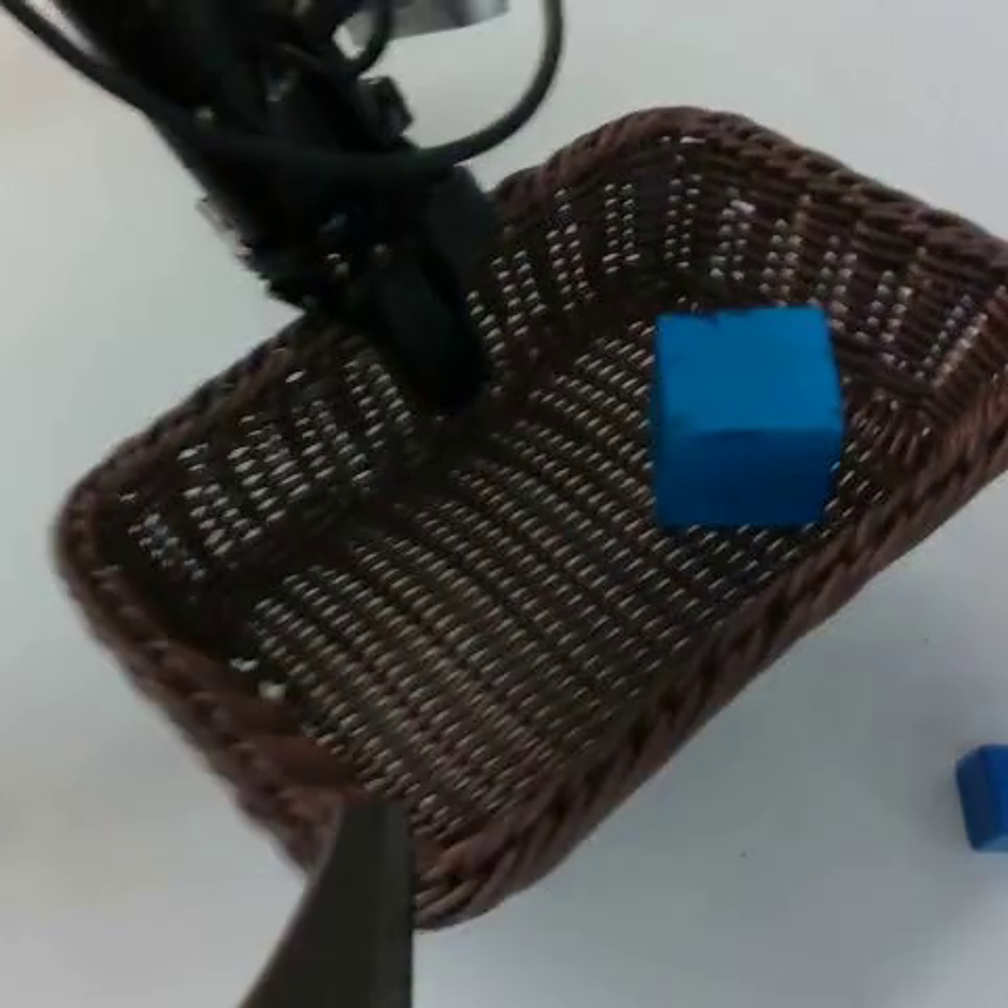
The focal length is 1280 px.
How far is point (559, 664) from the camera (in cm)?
44.4
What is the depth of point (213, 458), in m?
0.436
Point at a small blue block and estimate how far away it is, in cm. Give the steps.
Pixel: (983, 794)
Opposite edges: (980, 746), (980, 851)
Apparent size = 851 − 746 = 105 px
True size ≈ 3.7 cm
Depth = focal length × true size ÷ apparent size = 1280 × 3.7 ÷ 105 = 45.1 cm
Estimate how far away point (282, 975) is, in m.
0.085
